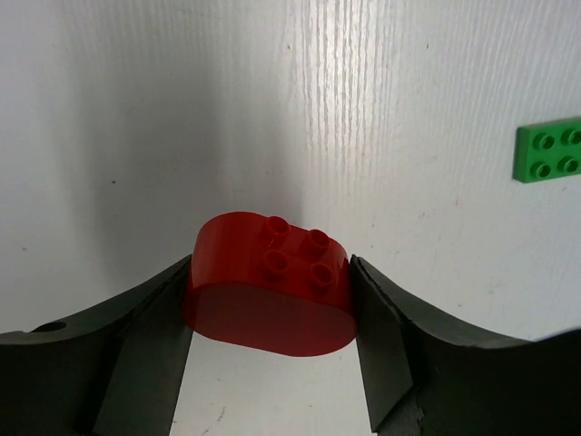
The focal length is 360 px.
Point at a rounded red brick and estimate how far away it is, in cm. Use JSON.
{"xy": [268, 286], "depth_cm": 10.8}
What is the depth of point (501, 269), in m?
0.236
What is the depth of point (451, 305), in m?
0.244
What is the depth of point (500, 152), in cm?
20.4
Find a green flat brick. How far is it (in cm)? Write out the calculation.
Pixel: (548, 151)
Edges: (542, 123), (551, 178)
Apparent size = √((551 - 542)² + (178 - 123)²) = 56 px
Physical size ≈ 3.3 cm
Depth = focal length × physical size / apparent size = 360 × 3.3 / 56 = 21.2 cm
